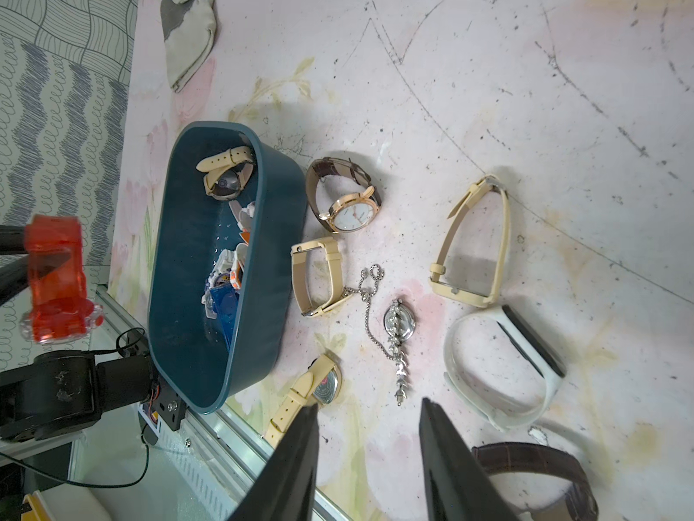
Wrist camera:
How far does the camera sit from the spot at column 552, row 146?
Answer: 168 mm
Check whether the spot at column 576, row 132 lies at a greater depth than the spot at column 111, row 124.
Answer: No
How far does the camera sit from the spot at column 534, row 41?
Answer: 174 mm
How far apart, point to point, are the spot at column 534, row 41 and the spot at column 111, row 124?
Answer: 739 mm
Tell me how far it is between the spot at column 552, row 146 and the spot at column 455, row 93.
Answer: 76 mm
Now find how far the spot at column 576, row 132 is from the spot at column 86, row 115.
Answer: 773 mm
